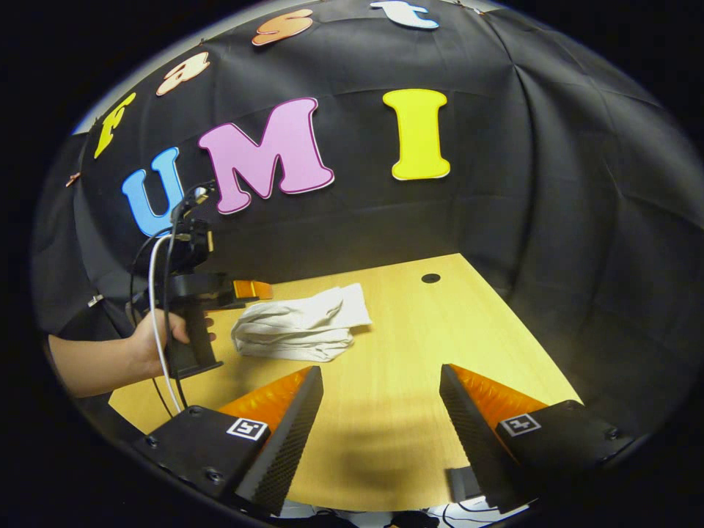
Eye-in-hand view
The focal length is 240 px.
Prompt: Distance of point (x=215, y=220) from the lens?
Response: Approx. 0.642 m

Prompt: How far do you reckon point (x=215, y=220) is from point (x=446, y=295)?
Response: Approx. 0.717 m

Prompt: What's the camera depth reading for point (x=446, y=295)?
Response: Approx. 0.547 m

Prompt: Work out how far point (x=567, y=301) is from point (x=370, y=392).
Response: Approx. 0.670 m

Prompt: Estimate depth: point (x=567, y=301).
Response: Approx. 0.492 m

Prompt: is point (x=474, y=290) further away than 0.86 m from cam
Return a boolean.
Response: False

Prompt: How long would a straight line from point (x=474, y=290) to point (x=281, y=145) be?
Response: Approx. 0.651 m

